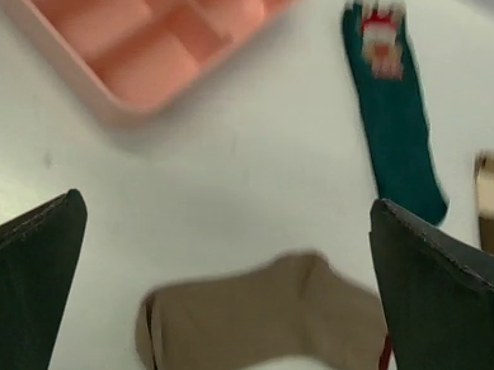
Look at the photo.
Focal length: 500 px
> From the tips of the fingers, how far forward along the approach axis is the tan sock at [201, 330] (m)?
roughly 0.070 m
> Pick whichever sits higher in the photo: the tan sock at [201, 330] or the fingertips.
the fingertips
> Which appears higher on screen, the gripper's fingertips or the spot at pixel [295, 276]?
the gripper's fingertips
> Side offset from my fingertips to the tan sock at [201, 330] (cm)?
3.3 cm left
